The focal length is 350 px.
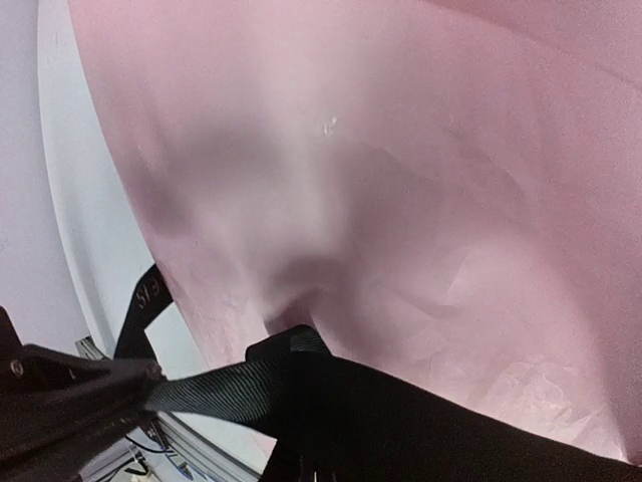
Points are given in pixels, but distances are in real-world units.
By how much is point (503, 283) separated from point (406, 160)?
3.8cm

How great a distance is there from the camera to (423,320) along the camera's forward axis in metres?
0.091

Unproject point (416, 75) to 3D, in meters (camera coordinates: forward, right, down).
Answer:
(0.070, 0.023, -0.038)

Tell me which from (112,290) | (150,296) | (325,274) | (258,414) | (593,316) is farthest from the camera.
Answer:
(112,290)

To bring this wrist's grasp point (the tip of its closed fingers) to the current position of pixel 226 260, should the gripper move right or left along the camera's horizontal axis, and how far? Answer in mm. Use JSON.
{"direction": "left", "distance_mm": 36}

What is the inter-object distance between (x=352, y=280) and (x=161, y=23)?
11.8 centimetres

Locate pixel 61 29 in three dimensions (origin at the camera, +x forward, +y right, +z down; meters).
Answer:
(0.310, -0.331, -0.278)

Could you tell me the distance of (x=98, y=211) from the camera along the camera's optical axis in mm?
333

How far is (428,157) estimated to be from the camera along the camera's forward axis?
7.7 centimetres

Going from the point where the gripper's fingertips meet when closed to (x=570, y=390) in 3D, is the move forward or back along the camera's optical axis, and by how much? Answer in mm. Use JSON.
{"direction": "back", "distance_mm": 30}

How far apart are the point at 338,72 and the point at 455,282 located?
2.40 inches

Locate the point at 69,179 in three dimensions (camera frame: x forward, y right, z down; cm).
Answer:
(38.3, -33.0, -8.4)

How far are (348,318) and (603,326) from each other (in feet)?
0.241

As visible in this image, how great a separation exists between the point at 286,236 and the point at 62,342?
2.137 ft

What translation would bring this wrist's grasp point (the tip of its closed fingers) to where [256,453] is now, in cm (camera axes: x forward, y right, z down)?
(18.8, -5.6, 14.8)

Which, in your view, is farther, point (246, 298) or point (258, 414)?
point (246, 298)

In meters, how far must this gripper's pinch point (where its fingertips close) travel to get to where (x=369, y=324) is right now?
0.031

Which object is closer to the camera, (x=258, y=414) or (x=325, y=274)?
(x=258, y=414)

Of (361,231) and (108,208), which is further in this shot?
(108,208)

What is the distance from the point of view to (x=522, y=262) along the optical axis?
2.81 inches

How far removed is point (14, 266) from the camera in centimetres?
44.1

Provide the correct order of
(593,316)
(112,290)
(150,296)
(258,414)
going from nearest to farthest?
(593,316) → (258,414) → (150,296) → (112,290)

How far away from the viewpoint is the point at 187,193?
12.9cm

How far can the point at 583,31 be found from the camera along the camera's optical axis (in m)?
0.046

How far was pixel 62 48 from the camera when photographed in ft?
1.036

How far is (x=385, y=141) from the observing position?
8.1 cm

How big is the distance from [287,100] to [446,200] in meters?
0.051
